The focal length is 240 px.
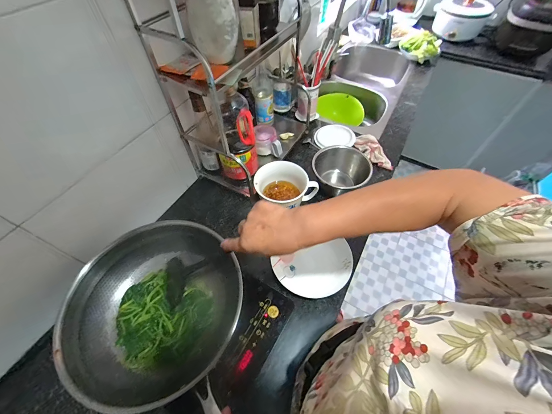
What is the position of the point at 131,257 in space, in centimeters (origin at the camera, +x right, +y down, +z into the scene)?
(-32.1, 11.1, 53.6)

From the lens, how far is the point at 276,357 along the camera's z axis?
0.505 meters

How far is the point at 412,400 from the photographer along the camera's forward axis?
0.216m

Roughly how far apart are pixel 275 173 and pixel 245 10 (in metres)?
0.382

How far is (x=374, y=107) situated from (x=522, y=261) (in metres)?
1.009

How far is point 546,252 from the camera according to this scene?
207 millimetres

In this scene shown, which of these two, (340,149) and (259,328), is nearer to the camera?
(259,328)

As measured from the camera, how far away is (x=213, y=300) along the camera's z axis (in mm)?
516

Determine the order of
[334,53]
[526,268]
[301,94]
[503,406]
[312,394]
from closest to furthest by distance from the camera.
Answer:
[503,406], [526,268], [312,394], [301,94], [334,53]

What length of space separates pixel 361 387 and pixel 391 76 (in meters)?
1.419

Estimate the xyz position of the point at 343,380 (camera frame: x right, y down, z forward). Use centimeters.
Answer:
(7.5, 19.5, 27.1)

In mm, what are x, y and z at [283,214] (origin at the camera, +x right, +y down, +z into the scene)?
(10, 10, 340)

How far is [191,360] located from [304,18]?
111.9 centimetres

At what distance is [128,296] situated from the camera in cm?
52.1

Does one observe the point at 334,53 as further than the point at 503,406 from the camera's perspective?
Yes

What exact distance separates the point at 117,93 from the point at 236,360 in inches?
23.29

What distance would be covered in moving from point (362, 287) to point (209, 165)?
1.093 meters

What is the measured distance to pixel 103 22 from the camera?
422 mm

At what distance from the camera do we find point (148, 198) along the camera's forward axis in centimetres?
64.7

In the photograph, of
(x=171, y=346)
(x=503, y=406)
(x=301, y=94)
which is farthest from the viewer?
(x=301, y=94)

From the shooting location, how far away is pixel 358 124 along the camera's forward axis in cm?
111.9

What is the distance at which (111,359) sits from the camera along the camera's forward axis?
0.453m

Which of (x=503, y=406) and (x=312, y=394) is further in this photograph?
(x=312, y=394)
